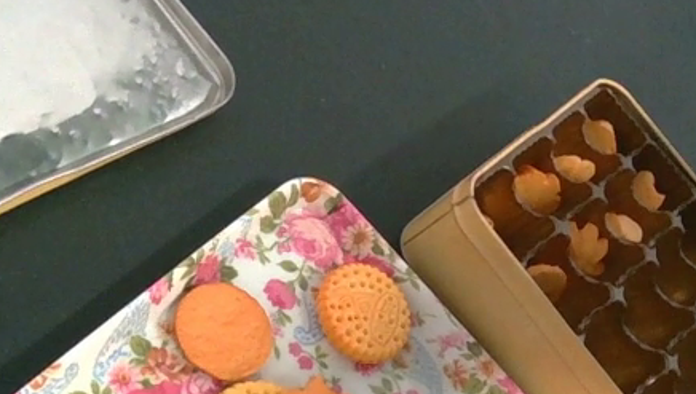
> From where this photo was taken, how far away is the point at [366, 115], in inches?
15.8 in
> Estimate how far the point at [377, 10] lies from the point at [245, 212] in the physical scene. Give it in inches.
7.5 in
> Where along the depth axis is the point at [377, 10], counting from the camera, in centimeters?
45.3 cm
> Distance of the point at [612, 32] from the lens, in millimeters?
596 mm
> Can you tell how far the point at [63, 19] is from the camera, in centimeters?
32.3 cm
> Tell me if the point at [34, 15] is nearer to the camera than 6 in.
nope
